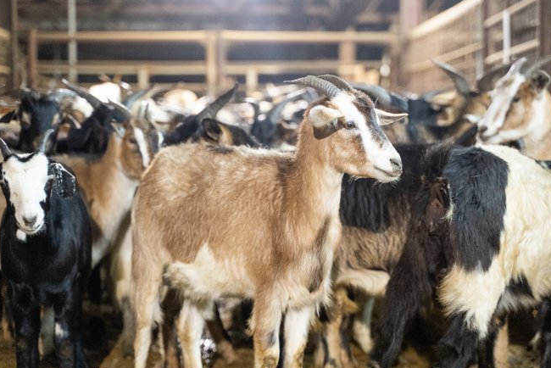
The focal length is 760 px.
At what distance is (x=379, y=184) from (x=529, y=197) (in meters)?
1.07

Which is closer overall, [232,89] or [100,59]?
[232,89]

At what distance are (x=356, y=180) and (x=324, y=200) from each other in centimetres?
96

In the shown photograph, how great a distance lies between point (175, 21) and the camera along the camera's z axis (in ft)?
62.5

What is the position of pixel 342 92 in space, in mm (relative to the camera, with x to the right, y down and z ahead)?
(367, -496, 4140)

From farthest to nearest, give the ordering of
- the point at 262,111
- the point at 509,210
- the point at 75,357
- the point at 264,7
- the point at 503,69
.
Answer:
1. the point at 264,7
2. the point at 262,111
3. the point at 503,69
4. the point at 75,357
5. the point at 509,210

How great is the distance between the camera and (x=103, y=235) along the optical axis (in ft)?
20.0

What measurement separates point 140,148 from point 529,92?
3364 millimetres

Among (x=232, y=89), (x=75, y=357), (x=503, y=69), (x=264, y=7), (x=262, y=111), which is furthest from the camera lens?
(x=264, y=7)

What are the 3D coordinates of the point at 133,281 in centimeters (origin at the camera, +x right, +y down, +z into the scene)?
(-92, 64, 496)

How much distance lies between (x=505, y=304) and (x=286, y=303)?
50.7 inches

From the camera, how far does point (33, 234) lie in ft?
14.8

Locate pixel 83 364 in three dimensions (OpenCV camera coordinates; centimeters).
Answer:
(-125, 117, 495)

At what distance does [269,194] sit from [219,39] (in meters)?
11.6

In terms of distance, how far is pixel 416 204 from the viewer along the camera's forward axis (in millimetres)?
4412

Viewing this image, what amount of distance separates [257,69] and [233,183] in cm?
1172

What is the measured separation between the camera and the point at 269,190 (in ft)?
14.5

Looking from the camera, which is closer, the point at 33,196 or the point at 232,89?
the point at 33,196

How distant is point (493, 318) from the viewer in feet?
14.8

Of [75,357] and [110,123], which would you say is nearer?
[75,357]

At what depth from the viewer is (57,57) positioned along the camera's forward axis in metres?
17.3

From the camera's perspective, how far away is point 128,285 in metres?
6.17

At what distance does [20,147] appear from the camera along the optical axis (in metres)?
6.80
